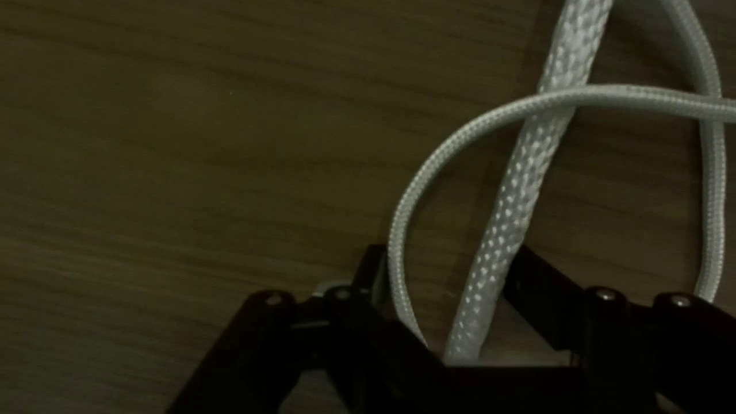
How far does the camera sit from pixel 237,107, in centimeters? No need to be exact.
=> 15 cm.
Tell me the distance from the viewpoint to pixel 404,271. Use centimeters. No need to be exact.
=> 17 cm.
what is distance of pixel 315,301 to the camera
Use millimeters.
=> 121 mm.
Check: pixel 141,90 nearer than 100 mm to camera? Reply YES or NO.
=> NO.
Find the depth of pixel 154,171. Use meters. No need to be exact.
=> 0.16 m.
